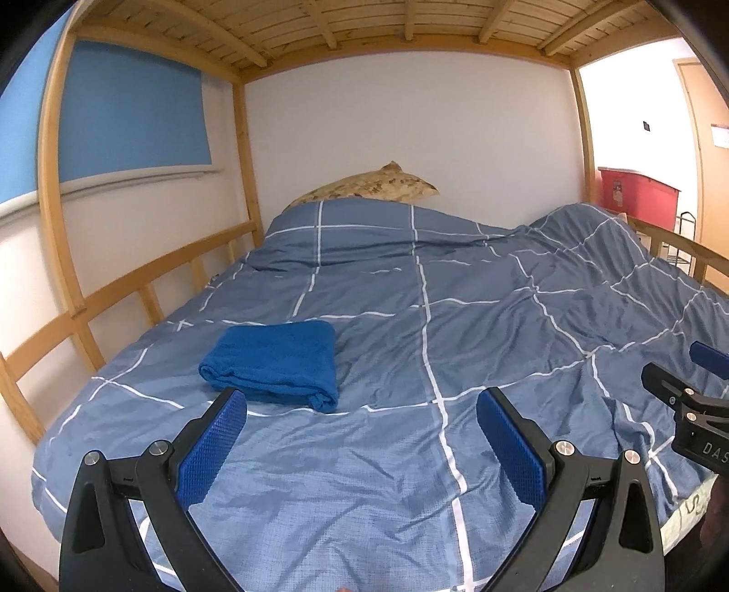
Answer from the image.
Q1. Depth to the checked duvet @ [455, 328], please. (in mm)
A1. about 556 mm

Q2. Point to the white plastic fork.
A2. no white plastic fork visible

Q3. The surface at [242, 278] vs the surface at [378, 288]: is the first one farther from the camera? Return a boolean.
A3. true

